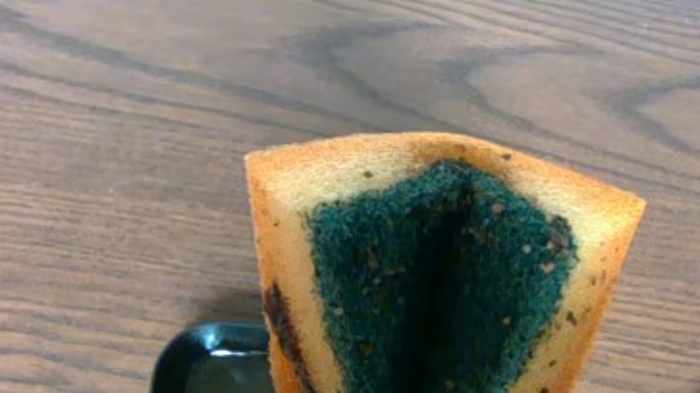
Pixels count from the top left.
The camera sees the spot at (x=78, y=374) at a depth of 312mm.
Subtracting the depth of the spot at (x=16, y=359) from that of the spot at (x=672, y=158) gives 66mm.
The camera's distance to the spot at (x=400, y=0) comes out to 415mm.
